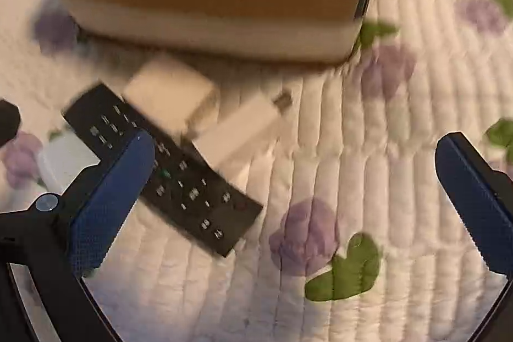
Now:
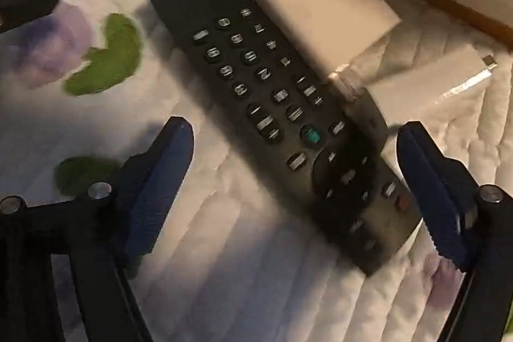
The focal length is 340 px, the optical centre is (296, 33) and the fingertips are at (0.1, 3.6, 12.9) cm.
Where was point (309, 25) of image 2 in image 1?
[153, 107]
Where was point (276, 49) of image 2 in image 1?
[137, 127]
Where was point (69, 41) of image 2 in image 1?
[30, 154]
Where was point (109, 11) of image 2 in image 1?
[48, 129]
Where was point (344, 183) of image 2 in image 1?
[192, 199]
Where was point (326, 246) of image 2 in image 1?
[199, 242]
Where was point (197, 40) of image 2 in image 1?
[93, 134]
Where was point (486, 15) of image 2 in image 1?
[277, 57]
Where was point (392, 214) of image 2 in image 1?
[231, 212]
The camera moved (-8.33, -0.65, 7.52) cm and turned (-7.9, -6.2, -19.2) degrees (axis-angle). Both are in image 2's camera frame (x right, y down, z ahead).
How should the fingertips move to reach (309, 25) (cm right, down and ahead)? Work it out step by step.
Match in image 1: (153, 107)
Lens distortion: too large to triangulate
Depth ~ 13.9 cm
Right of the camera = (x - centre x) * depth / focal length = (309 - 296) * 13.9 / 340 = 0.5 cm
Down from the camera = (y - centre y) * depth / focal length = (25 - 33) * 13.9 / 340 = -0.3 cm
From the fingertips = (right, down, depth) - fingertips = (0.5, -0.3, 13.9) - (0.1, 3.6, 12.9) = (0.4, -3.9, 1.0) cm
Between the fingers? no
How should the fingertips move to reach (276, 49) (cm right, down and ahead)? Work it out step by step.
Match in image 1: (137, 127)
Lens distortion: too large to triangulate
Depth ~ 13.7 cm
Right of the camera = (x - centre x) * depth / focal length = (276 - 296) * 13.7 / 340 = -0.8 cm
Down from the camera = (y - centre y) * depth / focal length = (49 - 33) * 13.7 / 340 = 0.6 cm
From the fingertips = (right, down, depth) - fingertips = (-0.8, 0.6, 13.7) - (0.1, 3.6, 12.9) = (-0.9, -3.0, 0.8) cm
Between the fingers? no
